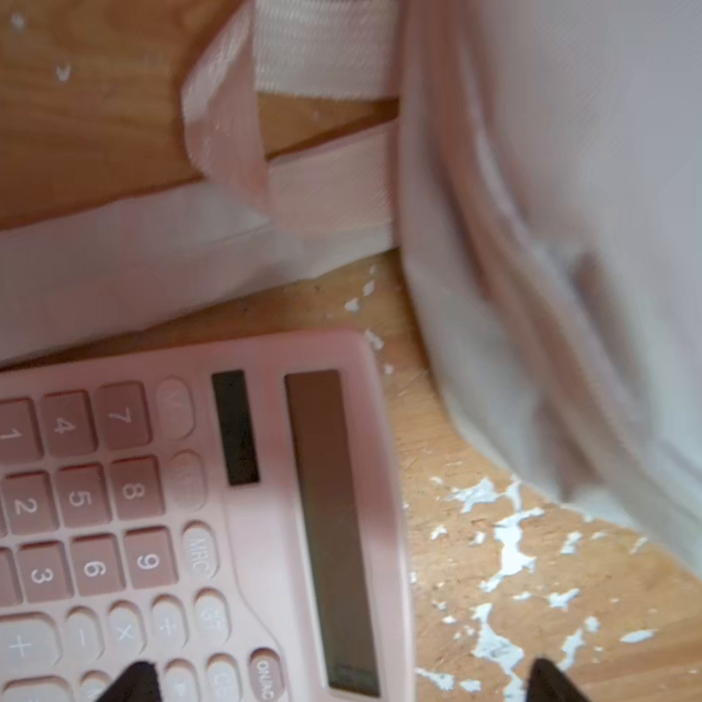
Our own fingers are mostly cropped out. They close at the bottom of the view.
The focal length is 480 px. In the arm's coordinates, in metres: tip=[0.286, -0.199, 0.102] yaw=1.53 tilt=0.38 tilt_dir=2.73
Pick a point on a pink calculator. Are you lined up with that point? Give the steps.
Pink calculator: pixel (160, 535)
Where the gripper would land: (305, 563)
Error right in the picture: about -0.044 m
Error up in the picture: about 0.007 m
Picture right, in the arm's axes = (cos(yaw), sin(yaw)) = (cos(1.53), sin(1.53)) = (0.041, 0.999)
Picture up, in the arm's axes = (-sin(yaw), cos(yaw)) = (-0.999, 0.041)
Move = error right * picture right + error up * picture up = -0.044 * (0.041, 0.999) + 0.007 * (-0.999, 0.041) = (-0.009, -0.044) m
New position = tip + move = (0.286, -0.199) + (-0.009, -0.044) = (0.277, -0.243) m
Distance to move = sqrt((-0.009)^2 + (-0.044)^2) = 0.045 m
Lined up (within 0.02 m)? 0.045 >= 0.02, so no
